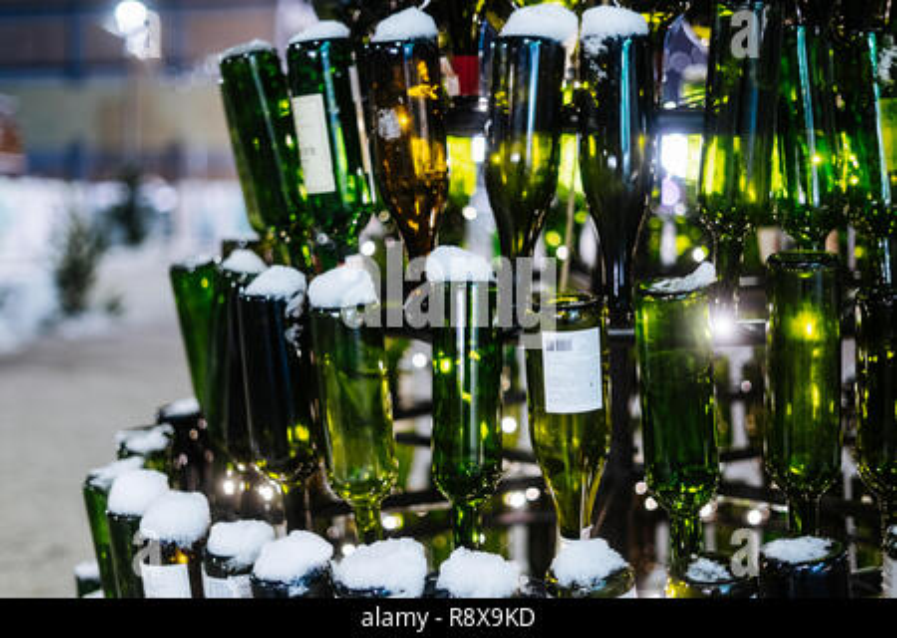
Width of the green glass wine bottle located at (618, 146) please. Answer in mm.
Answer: Approximately 65 millimetres.
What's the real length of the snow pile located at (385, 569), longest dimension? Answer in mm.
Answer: It comes to about 82 millimetres.
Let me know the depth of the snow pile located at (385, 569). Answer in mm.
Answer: Maybe 1144 millimetres.
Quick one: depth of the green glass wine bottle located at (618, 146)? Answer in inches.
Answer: Roughly 48.3 inches.
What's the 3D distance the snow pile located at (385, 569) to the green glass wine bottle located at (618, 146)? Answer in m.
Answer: Straight line: 0.452 metres.
